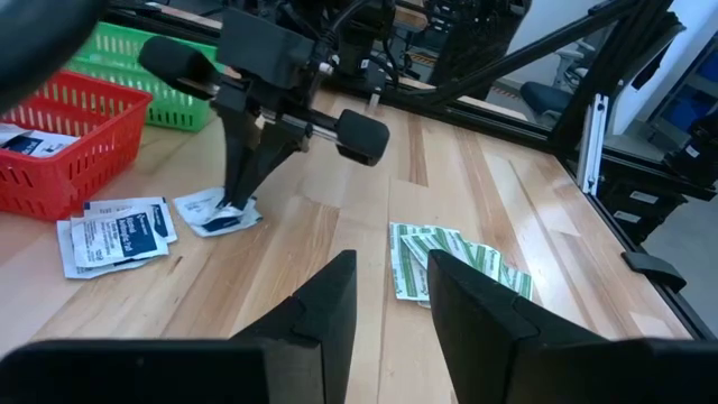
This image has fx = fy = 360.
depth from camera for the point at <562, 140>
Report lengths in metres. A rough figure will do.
Depth: 0.57 metres.
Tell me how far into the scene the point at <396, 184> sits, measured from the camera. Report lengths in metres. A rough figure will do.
That's 0.38 metres.
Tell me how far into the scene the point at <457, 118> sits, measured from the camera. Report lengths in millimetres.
Maybe 571 millimetres.
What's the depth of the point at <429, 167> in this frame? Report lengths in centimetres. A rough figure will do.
It's about 43 centimetres away.
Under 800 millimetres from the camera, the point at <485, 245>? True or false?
True.
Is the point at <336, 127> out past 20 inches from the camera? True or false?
False.
